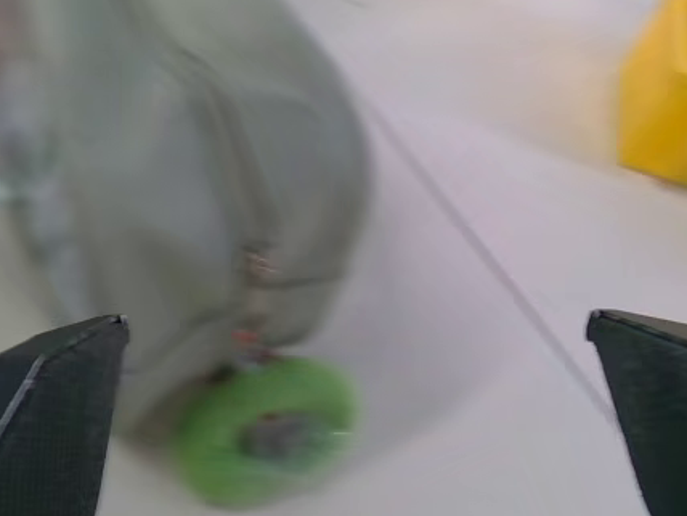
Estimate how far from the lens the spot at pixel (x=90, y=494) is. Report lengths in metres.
~0.079 metres
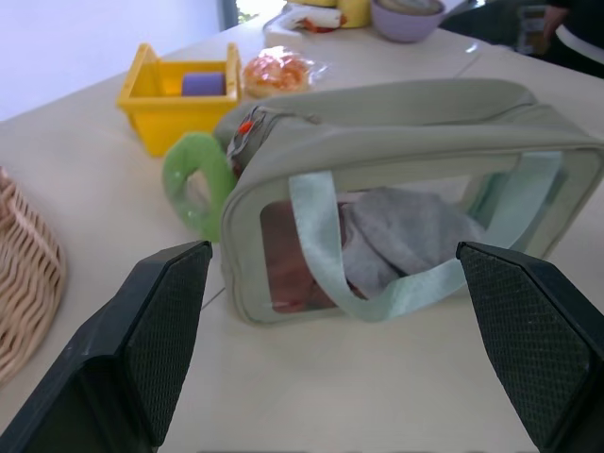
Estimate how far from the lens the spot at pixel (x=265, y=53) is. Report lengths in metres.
~0.514 metres
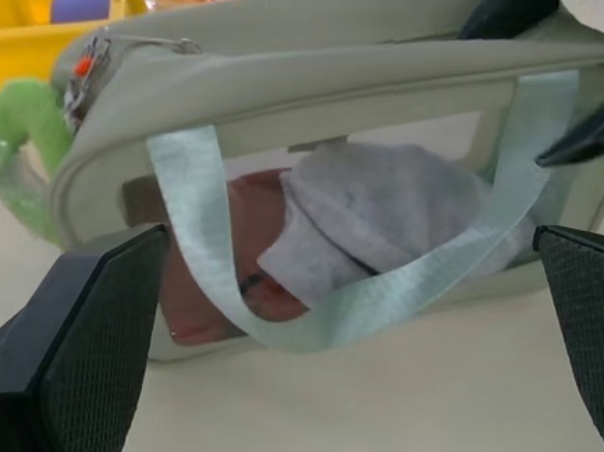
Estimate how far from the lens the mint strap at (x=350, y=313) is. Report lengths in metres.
~0.235 metres
